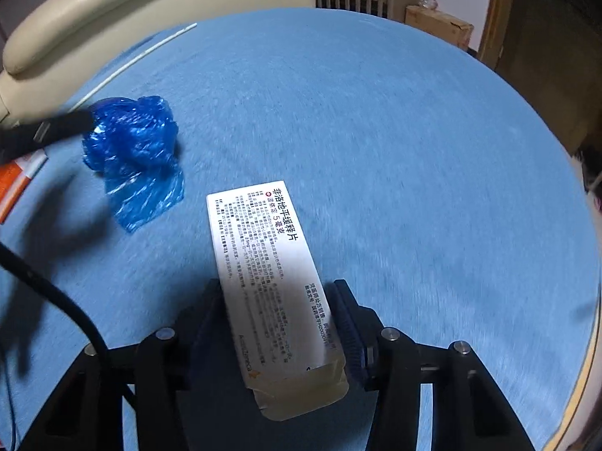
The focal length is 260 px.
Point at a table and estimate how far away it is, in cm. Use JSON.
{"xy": [395, 112], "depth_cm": 18.4}
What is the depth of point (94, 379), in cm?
5.0
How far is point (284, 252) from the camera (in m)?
0.12
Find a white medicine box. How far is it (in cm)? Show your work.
Pixel: (266, 278)
Endpoints: (226, 312), (322, 287)
Apparent size = sqrt((322 - 226)^2 + (312 - 287)^2) = 99 px
True size: about 4.4 cm
Depth = focal length * true size / apparent size = 260 * 4.4 / 99 = 11.6 cm
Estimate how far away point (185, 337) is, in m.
0.07
